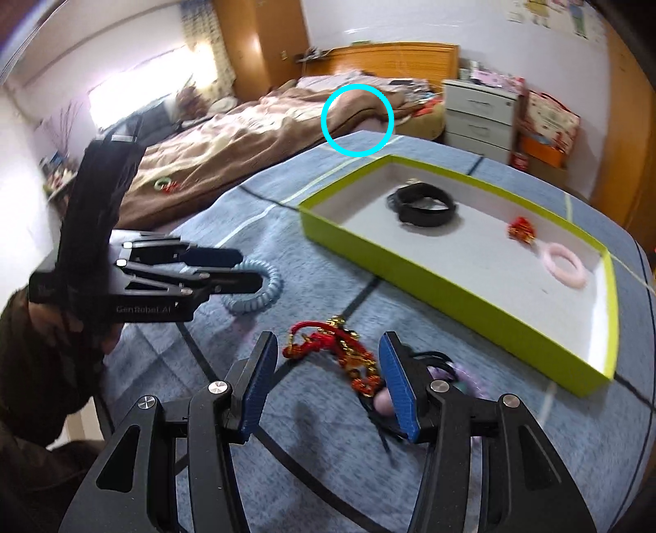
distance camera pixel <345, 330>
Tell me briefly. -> Looks like 6.3 inches.
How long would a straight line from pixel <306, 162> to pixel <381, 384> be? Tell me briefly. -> 13.1 inches
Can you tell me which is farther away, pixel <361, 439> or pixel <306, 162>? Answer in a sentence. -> That's pixel <306, 162>.
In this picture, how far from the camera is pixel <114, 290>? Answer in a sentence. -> Pixel <114, 290> sits about 3.9 inches away.
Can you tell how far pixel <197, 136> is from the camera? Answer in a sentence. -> The camera is 38.6 inches from pixel <197, 136>.
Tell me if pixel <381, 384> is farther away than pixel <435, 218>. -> No
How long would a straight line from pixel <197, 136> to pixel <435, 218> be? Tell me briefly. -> Best guess: 48.6 inches.
